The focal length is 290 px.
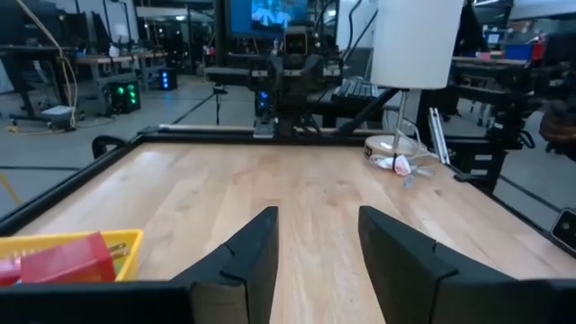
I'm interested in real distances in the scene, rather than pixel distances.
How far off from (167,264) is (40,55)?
4506mm

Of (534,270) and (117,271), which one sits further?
(534,270)

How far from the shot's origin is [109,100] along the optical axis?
13.769 feet

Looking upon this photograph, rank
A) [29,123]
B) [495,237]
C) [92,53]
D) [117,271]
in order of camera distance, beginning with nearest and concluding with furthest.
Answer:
[117,271] < [495,237] < [29,123] < [92,53]

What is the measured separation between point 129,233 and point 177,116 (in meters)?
4.299

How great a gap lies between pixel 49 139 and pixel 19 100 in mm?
1180

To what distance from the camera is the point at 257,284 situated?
70mm

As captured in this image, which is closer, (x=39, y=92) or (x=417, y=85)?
(x=417, y=85)

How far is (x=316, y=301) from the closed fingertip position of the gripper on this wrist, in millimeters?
218

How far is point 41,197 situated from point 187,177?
0.214 m

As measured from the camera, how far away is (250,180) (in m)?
0.548

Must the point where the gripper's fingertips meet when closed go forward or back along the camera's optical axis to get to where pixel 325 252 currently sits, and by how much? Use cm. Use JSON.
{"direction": "forward", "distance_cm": 25.4}

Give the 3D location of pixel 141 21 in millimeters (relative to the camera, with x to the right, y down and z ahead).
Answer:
(-2618, -2538, 5089)

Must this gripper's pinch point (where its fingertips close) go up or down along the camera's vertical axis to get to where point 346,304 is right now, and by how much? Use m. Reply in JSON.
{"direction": "down", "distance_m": 0.120}

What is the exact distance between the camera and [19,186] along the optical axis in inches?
86.14

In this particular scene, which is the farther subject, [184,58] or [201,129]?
[184,58]

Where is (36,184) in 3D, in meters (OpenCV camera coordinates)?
(-1.963, 0.146, 2.230)

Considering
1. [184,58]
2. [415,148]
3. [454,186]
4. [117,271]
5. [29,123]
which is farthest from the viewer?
[184,58]

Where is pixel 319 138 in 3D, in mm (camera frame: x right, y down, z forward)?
(75, -69, 745)

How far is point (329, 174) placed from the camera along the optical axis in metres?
0.588

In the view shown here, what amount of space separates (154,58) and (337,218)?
605.7 centimetres

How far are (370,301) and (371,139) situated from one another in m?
0.466

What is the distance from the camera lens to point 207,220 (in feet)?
1.379

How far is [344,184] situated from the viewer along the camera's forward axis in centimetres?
54.9

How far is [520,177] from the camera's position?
2.612m

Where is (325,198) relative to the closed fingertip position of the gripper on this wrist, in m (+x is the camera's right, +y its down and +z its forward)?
(0.049, 0.037, 0.384)

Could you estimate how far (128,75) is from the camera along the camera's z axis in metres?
4.640
